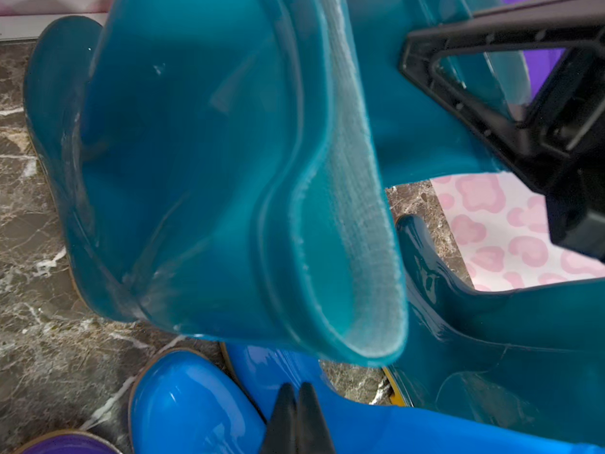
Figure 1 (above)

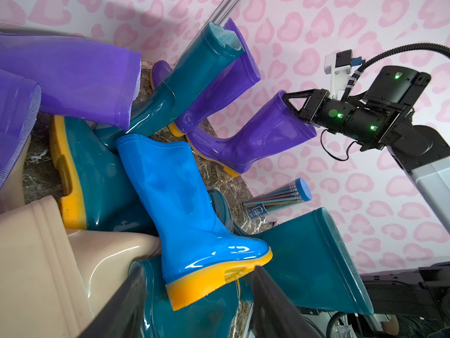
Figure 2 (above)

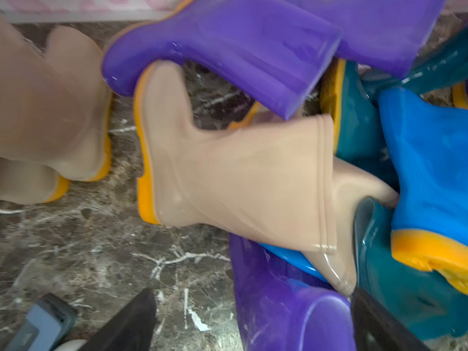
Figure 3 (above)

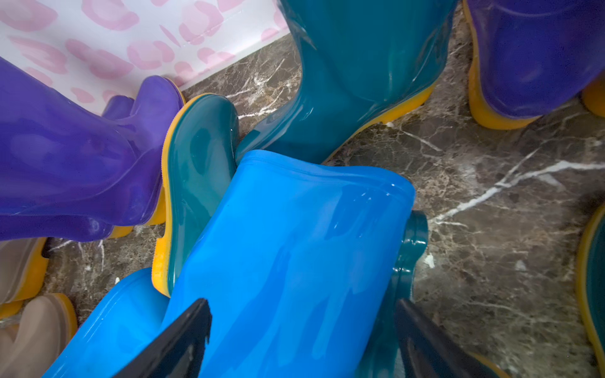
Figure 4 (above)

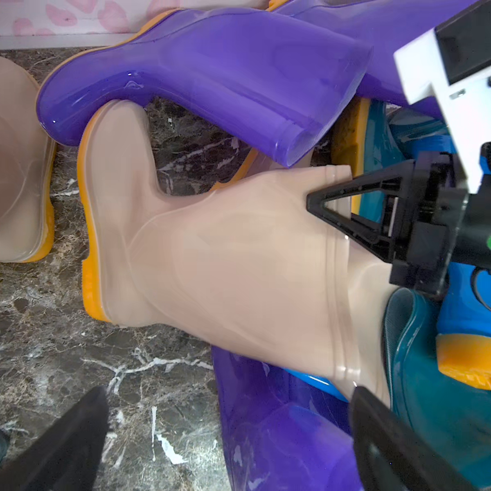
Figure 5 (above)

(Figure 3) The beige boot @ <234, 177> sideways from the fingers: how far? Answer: 0.02 meters left
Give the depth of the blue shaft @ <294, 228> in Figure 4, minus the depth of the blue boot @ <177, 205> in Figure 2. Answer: -0.15 meters
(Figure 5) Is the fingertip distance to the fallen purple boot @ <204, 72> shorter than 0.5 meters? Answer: yes
